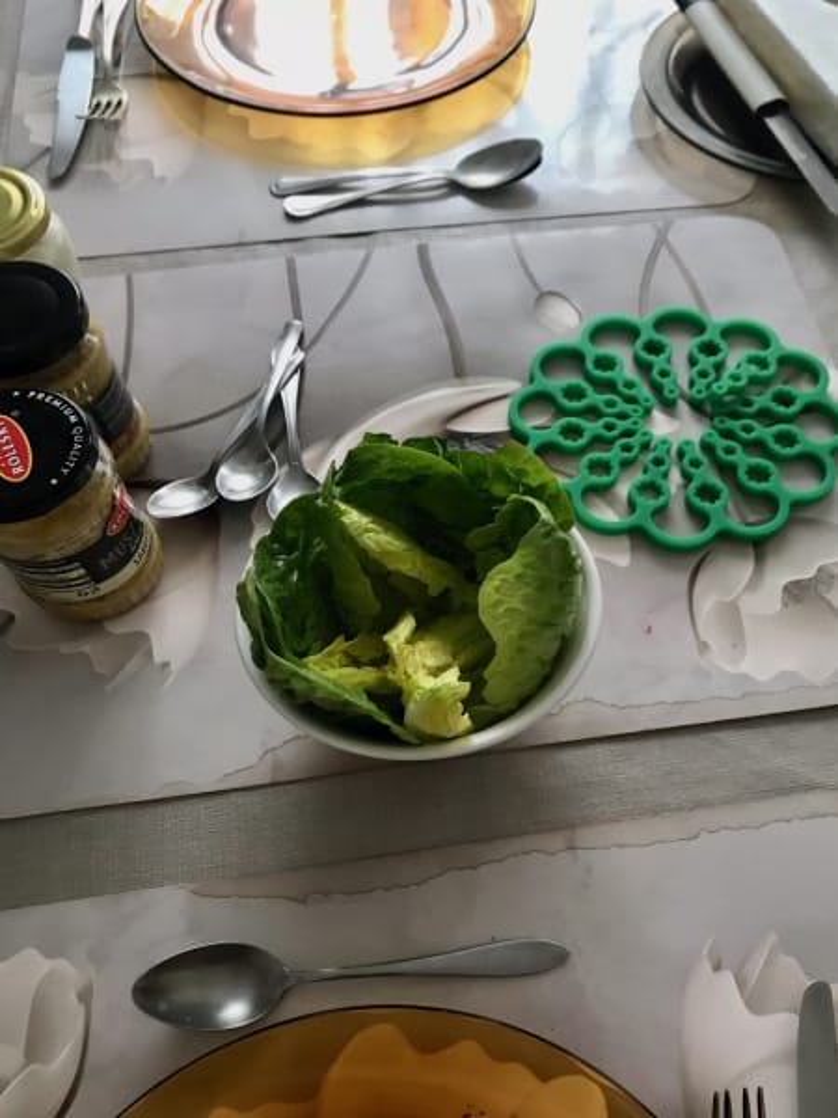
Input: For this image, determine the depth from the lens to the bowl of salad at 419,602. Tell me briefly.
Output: Approximately 76.9cm.
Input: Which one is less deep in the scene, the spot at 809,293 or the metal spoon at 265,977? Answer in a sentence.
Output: I'd say the metal spoon at 265,977.
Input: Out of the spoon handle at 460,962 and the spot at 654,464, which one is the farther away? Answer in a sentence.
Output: It would be the spot at 654,464.
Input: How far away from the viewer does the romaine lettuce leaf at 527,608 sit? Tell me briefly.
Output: 72.0cm, roughly.
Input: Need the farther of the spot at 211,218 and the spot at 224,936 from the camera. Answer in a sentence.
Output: The spot at 211,218 is the farther one.
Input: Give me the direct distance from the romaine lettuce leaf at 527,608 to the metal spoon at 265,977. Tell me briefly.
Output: Approximately 19.1cm.
